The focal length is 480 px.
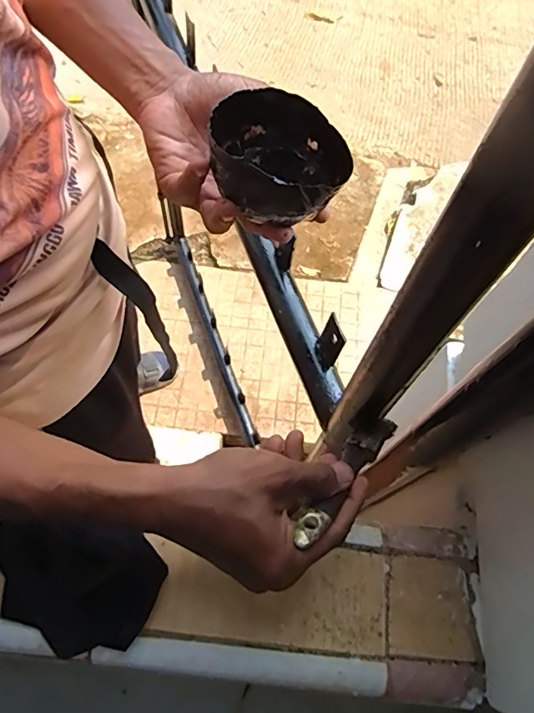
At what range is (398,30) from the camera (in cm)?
201.2

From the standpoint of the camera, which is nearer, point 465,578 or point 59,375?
point 465,578

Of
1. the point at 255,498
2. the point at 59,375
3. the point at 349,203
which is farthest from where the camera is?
the point at 349,203

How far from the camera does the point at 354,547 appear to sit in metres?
0.36

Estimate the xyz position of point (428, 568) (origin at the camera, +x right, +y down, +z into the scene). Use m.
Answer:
(0.120, 0.158, 0.360)

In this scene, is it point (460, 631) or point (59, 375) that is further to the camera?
point (59, 375)

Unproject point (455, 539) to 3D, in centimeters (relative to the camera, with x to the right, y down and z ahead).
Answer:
(14.7, 14.2, 37.7)

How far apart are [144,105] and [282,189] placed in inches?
5.67

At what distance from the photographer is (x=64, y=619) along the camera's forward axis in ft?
1.05

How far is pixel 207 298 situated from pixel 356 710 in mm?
1030

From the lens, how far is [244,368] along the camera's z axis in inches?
52.91

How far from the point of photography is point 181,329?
1375mm

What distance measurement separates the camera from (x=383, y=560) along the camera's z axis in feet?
1.18

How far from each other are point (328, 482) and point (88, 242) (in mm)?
254

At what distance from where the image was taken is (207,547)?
0.922ft

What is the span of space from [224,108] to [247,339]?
3.558 feet

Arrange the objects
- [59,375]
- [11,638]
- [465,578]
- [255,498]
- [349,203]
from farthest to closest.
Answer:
[349,203] > [59,375] > [465,578] > [11,638] > [255,498]

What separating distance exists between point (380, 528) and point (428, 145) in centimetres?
175.5

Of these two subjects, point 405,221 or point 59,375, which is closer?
point 59,375

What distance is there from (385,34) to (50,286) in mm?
2212

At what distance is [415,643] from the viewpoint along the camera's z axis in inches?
13.23

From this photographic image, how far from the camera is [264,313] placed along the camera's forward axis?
1432mm

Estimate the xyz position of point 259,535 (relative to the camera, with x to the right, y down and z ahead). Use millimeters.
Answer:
(-4, 96, 261)
